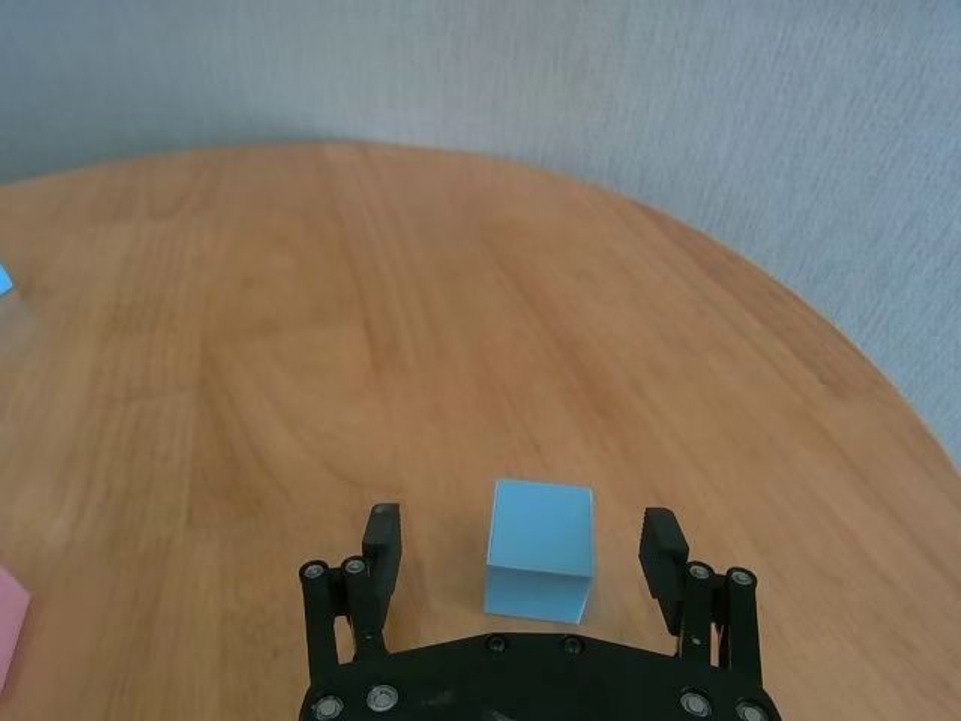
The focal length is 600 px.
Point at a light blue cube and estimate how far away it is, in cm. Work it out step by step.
Position in the image: (542, 524)
Edges: (535, 618), (548, 483)
Span in pixels = sqrt((548 - 535)^2 + (618 - 483)^2) = 136 px
Real span ≈ 4.0 cm
Depth = focal length * real span / span in pixels = 600 * 4.0 / 136 = 17.6 cm
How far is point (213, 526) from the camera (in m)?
0.204
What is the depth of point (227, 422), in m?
0.240
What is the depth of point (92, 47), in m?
0.470
